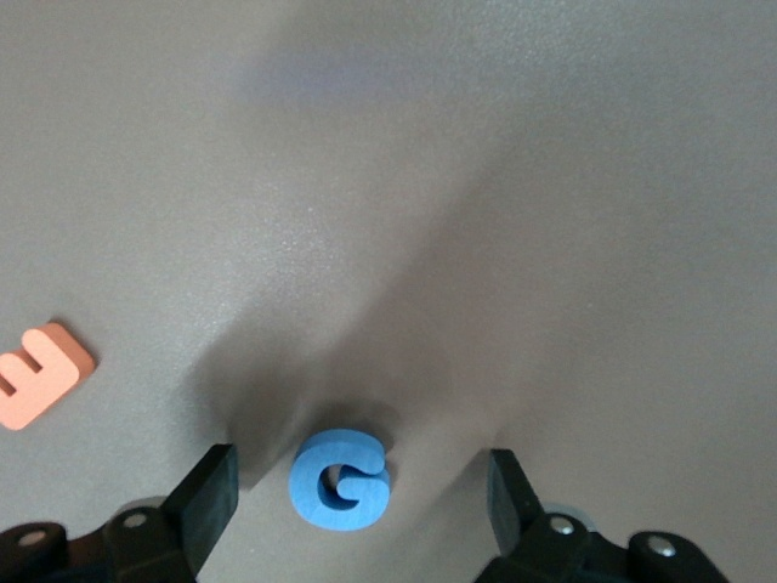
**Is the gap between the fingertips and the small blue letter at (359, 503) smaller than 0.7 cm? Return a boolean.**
False

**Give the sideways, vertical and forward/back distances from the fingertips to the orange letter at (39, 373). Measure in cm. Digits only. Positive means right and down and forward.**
[-9.4, -4.2, -2.3]

